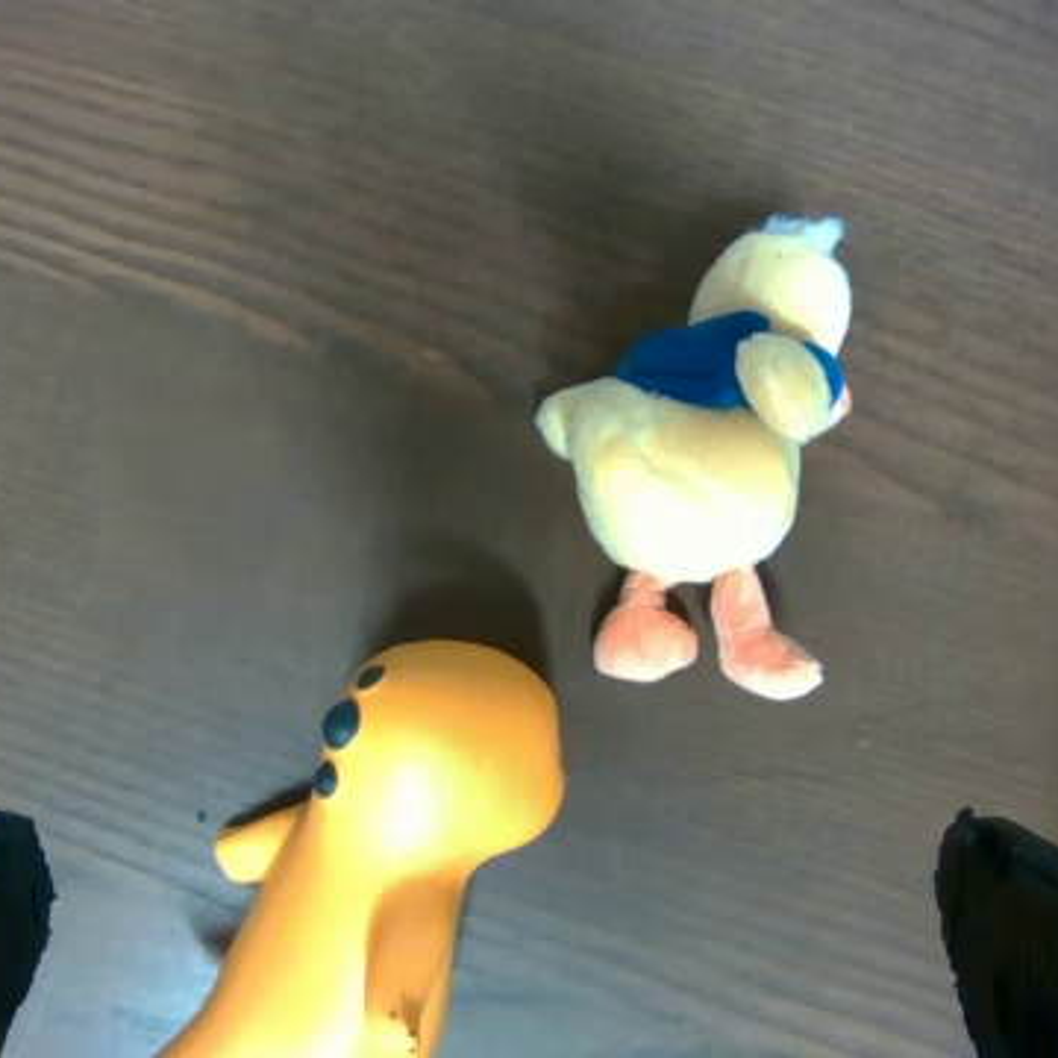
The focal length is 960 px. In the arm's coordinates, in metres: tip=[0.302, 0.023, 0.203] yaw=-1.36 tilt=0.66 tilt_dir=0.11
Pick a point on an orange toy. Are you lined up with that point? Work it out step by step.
Orange toy: pixel (439, 780)
Going straight down, the gripper lands at: (431, 777)
Error right in the picture ≈ 0.002 m
Error up in the picture ≈ 0.000 m
Picture right, in the arm's axes = (cos(yaw), sin(yaw)) = (cos(-1.36), sin(-1.36)) = (0.209, -0.978)
Picture up, in the arm's axes = (-sin(yaw), cos(yaw)) = (0.978, 0.209)
Move = error right × picture right + error up × picture up = 0.002 × (0.209, -0.978) + 0.000 × (0.978, 0.209) = (0.000, -0.002) m
Goal = tip + move = (0.302, 0.023) + (0.000, -0.002) = (0.302, 0.021) m
Length of the move = √(0.000² + (-0.002)²) = 0.002 m
Lined up (within 0.02 m)? 0.002 < 0.02, so yes
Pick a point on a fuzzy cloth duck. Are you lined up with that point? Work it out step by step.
Fuzzy cloth duck: pixel (683, 436)
Going straight down, the gripper lands at: (431, 777)
Error right in the picture ≈ 0.067 m
Error up in the picture ≈ 0.092 m
Picture right, in the arm's axes = (cos(yaw), sin(yaw)) = (cos(-1.36), sin(-1.36)) = (0.209, -0.978)
Picture up, in the arm's axes = (-sin(yaw), cos(yaw)) = (0.978, 0.209)
Move = error right × picture right + error up × picture up = 0.067 × (0.209, -0.978) + 0.092 × (0.978, 0.209) = (0.104, -0.046) m
Goal = tip + move = (0.302, 0.023) + (0.104, -0.046) = (0.406, -0.023) m
Length of the move = √(0.104² + (-0.046)²) = 0.114 m
Lined up (within 0.02 m)? 0.114 ≥ 0.02, so no
